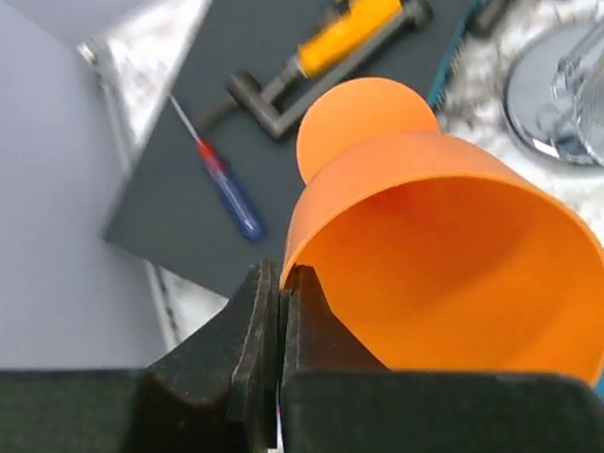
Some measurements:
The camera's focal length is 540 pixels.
Which is the more faraway one, the surface at (232, 339) or the surface at (2, 164)?
the surface at (2, 164)
Which is the more faraway one, the surface at (190, 30) or the surface at (220, 319)?
the surface at (190, 30)
Which is the more faraway one, the surface at (76, 330) or the surface at (140, 437)?
the surface at (76, 330)
Quick one: depth of the surface at (225, 165)? A rough figure will do. Don't use digits.
fifty-five centimetres
distance the surface at (140, 437) and the surface at (220, 319)
A rough figure will do. Don't use digits.
seven centimetres
how far away is the surface at (76, 330) from the surface at (232, 339)
A rough figure will do. Don't use digits.
forty-seven centimetres
